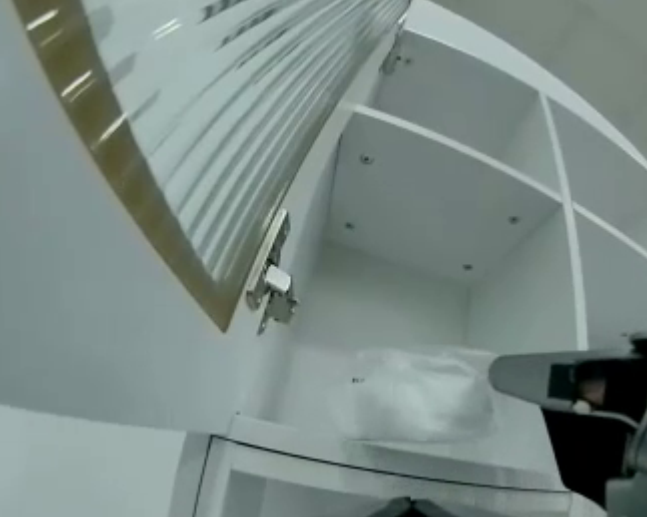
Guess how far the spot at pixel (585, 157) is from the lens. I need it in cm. 50.9
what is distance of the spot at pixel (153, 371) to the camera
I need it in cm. 8.9
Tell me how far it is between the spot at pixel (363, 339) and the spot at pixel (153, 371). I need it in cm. 38.7
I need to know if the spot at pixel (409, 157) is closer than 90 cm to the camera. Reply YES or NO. YES
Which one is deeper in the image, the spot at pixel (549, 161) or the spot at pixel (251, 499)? spot at pixel (549, 161)
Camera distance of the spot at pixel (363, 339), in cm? 44.8
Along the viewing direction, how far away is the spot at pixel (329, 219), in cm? 49.1
